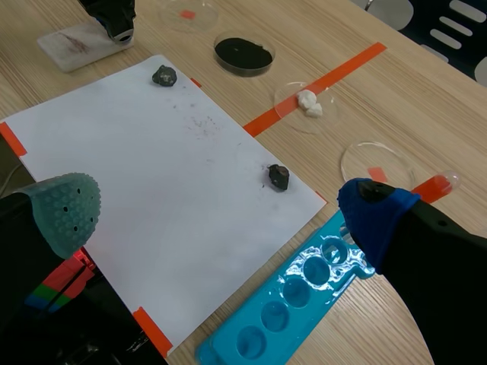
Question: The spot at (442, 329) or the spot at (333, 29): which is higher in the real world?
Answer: The spot at (442, 329)

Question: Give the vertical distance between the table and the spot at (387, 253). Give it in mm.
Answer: 195 millimetres

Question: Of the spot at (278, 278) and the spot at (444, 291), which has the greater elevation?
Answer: The spot at (444, 291)

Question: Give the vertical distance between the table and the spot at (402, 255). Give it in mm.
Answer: 201 millimetres

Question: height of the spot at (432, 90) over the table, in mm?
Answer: 0 millimetres

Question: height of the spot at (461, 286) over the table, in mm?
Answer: 218 millimetres

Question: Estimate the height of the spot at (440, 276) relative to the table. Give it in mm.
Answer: 213 millimetres

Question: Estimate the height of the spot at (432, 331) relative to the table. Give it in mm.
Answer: 204 millimetres

